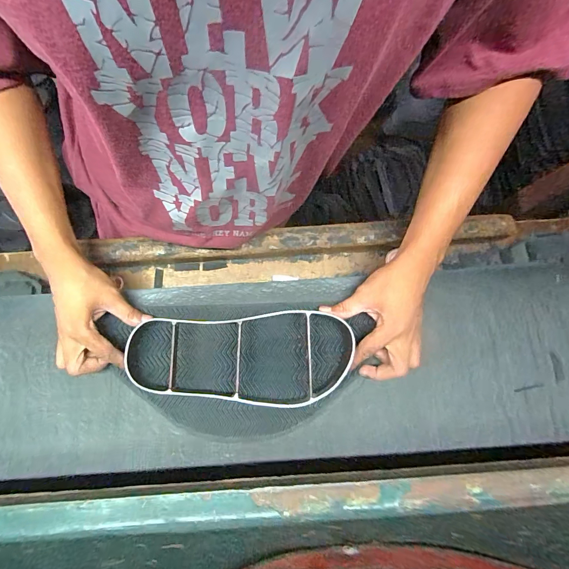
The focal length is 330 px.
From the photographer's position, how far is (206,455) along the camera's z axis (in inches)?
15.70

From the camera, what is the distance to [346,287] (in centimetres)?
45.3

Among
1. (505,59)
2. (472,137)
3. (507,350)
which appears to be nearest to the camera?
(505,59)

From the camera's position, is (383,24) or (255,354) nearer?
(383,24)

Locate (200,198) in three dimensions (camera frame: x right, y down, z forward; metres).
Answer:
(-0.091, -0.091, 0.343)

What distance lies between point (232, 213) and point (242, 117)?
14.4cm

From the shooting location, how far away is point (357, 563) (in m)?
0.25

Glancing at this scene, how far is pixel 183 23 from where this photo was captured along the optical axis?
184mm

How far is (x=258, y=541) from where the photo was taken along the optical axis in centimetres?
27.6

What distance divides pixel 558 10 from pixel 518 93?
6.5 centimetres

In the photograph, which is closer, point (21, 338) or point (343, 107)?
point (343, 107)

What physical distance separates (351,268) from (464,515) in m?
0.32

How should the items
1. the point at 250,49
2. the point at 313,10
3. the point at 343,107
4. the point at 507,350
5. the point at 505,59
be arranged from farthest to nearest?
the point at 507,350
the point at 505,59
the point at 343,107
the point at 250,49
the point at 313,10

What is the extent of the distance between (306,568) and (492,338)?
0.36 m

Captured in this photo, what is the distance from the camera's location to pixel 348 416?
0.43 meters

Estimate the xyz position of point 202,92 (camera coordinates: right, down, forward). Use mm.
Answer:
(-62, -139, 234)

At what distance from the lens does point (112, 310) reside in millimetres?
374

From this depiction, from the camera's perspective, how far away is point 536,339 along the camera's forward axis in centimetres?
47.4

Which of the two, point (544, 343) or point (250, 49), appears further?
point (544, 343)

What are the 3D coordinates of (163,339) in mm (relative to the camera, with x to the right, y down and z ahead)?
(-157, 71, 407)

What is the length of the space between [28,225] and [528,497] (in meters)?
0.58

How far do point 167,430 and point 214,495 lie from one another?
0.403ft

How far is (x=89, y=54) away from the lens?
7.35 inches
